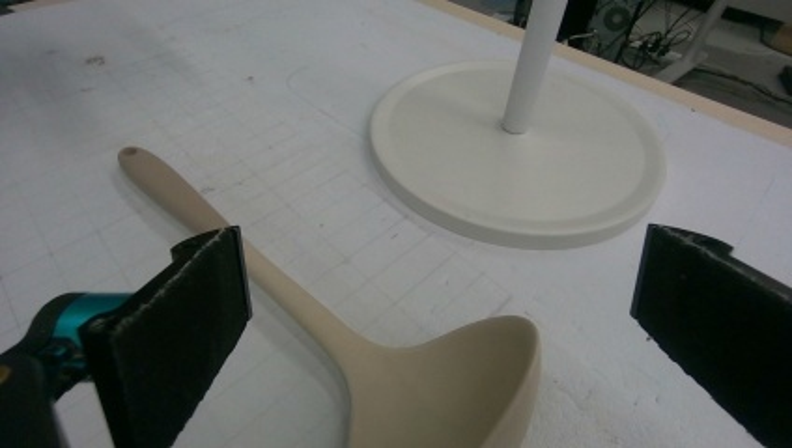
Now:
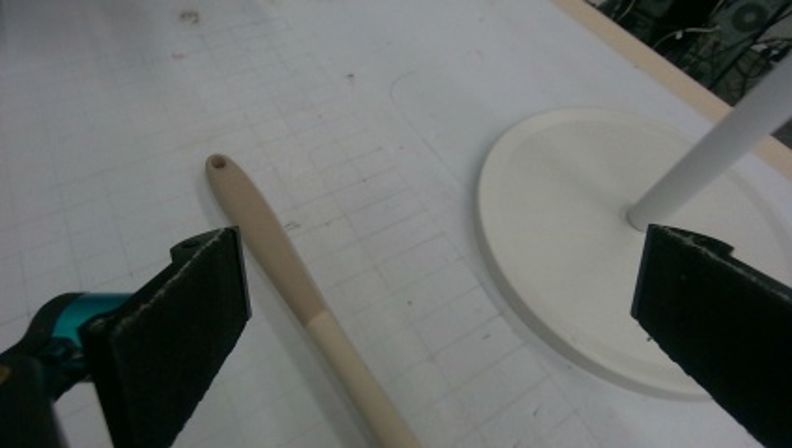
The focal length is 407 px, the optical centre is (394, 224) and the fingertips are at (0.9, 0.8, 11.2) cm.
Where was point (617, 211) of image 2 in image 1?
[493, 125]
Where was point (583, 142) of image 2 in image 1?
[457, 85]
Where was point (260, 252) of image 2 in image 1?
[178, 212]
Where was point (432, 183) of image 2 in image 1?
[331, 139]
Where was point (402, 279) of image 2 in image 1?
[312, 209]
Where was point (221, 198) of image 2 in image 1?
[136, 180]
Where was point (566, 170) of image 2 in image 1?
[446, 106]
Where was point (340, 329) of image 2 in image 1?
[262, 256]
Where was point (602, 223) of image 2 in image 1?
[482, 134]
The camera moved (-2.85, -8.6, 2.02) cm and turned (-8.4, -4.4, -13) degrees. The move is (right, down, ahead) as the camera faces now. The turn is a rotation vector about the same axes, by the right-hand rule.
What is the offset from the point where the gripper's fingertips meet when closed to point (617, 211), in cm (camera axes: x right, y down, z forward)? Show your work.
In image 1: (493, 125)
Lens distortion: small
With the camera's turn undone = (493, 125) rotated by (8.4, 4.4, 13) degrees = (560, 87)
Shift in y = 87 - 211 = -124 px
Pixels from centre = 87 - 224 = -137 px
Depth = (focal length * move down - pixels from centre * move ahead) / shift = (407 * (-8.6) - (-137) * 2.02) / (-124) = (-3500.2 - (-276.74)) / (-124) = -3223.46 / (-124) = 26.0 cm
Right of the camera: about 14.4 cm
Down from the camera: about -0.8 cm
Offset = (right, down, depth) - fingertips = (14.4, -0.8, 26.0) - (0.9, 0.8, 11.2) = (13.5, -1.6, 14.8) cm
Would the fingertips close on that exact spot? no
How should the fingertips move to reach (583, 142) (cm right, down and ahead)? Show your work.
In image 1: (457, 85)
Lens distortion: small
With the camera's turn undone = (457, 85) rotated by (8.4, 4.4, 13) degrees = (534, 35)
Shift in y = 35 - 142 = -107 px
Pixels from centre = 35 - 224 = -189 px
Depth = (focal length * move down - pixels from centre * move ahead) / shift = (407 * (-8.6) - (-189) * 2.02) / (-107) = (-3500.2 - (-381.78)) / (-107) = -3118.42 / (-107) = 29.1 cm
Right of the camera = (x - centre x) * depth / focal length = (583 - 394) * 29.1 / 407 = 13.5 cm
Down from the camera = (y - centre y) * depth / focal length = (142 - 224) * 29.1 / 407 = -5.9 cm
Offset = (right, down, depth) - fingertips = (13.5, -5.9, 29.1) - (0.9, 0.8, 11.2) = (12.6, -6.7, 17.9) cm
Would the fingertips close on that exact spot? no
